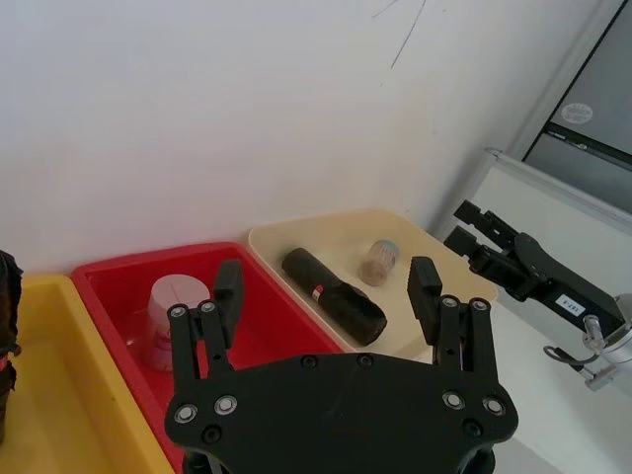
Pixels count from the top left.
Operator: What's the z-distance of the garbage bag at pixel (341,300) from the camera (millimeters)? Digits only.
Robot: 538
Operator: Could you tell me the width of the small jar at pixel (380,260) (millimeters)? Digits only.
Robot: 49
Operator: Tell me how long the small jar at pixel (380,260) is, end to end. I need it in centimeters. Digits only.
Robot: 9.0
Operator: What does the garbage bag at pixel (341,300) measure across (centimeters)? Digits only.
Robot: 4.7
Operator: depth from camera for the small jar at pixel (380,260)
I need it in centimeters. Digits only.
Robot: 65.3
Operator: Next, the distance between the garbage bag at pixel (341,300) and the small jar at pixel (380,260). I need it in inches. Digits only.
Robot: 5.7
